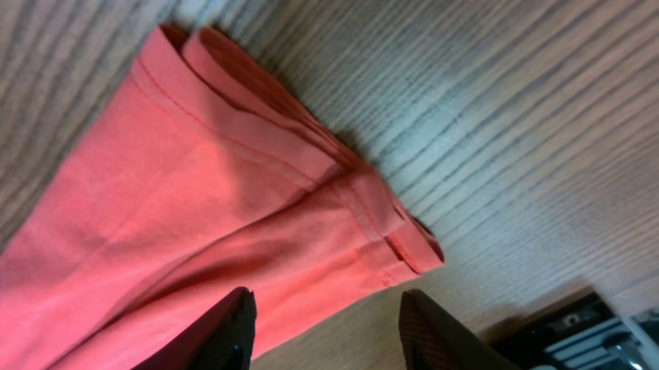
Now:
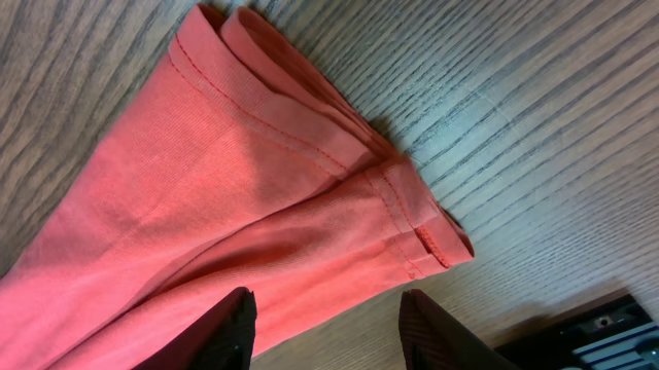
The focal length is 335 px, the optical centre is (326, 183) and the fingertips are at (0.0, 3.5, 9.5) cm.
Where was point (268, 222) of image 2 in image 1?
[239, 236]
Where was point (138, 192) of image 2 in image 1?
[105, 211]
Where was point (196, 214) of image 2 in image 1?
[166, 230]
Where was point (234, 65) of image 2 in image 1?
[196, 84]
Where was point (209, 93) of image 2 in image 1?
[173, 111]
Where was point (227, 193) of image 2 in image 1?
[196, 209]
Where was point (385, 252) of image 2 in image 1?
[358, 261]
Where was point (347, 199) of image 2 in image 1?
[315, 211]
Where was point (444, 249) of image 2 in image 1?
[415, 256]
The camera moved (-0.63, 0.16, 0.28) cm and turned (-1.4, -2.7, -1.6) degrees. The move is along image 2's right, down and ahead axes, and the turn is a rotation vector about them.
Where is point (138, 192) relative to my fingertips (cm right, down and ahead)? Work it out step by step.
Same point in image 1: (105, 211)
Lens distortion: small
Without the rotation = (105, 211) rotated by (1.4, 2.7, 1.6) degrees = (127, 196)
Parallax in x = 127 - 138 = -11 px
Pixels from centre = 127 - 326 = -199 px
Depth = (focal length × move right - pixels from centre × move ahead) / parallax = (335 × (-0.63) - (-199) × 0.28) / (-11) = (-211.05 - (-55.72)) / (-11) = -155.33 / (-11) = 14.1 cm
Right of the camera = (x - centre x) × depth / focal length = (138 - 326) × 14.1 / 335 = -7.9 cm
Down from the camera = (y - centre y) × depth / focal length = (192 - 183) × 14.1 / 335 = 0.4 cm
Offset = (right, down, depth) - fingertips = (-7.9, 0.4, 14.1) - (0.0, 3.5, 9.5) = (-7.9, -3.1, 4.6) cm
Would closing now pinch that exact spot? no
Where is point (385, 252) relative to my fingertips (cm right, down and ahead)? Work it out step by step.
Same point in image 1: (358, 261)
Lens distortion: small
Without the rotation = (358, 261) rotated by (1.4, 2.7, 1.6) degrees = (372, 254)
Parallax in x = 372 - 385 = -13 px
Pixels from centre = 372 - 326 = 46 px
Depth = (focal length × move right - pixels from centre × move ahead) / parallax = (335 × (-0.63) - 46 × 0.28) / (-13) = (-211.05 - 12.88) / (-13) = -223.93 / (-13) = 17.2 cm
Right of the camera = (x - centre x) × depth / focal length = (385 - 326) × 17.2 / 335 = 3.0 cm
Down from the camera = (y - centre y) × depth / focal length = (252 - 183) × 17.2 / 335 = 3.5 cm
Offset = (right, down, depth) - fingertips = (3.0, 3.5, 17.2) - (0.0, 3.5, 9.5) = (3.0, 0.0, 7.7) cm
Would closing now pinch that exact spot? no
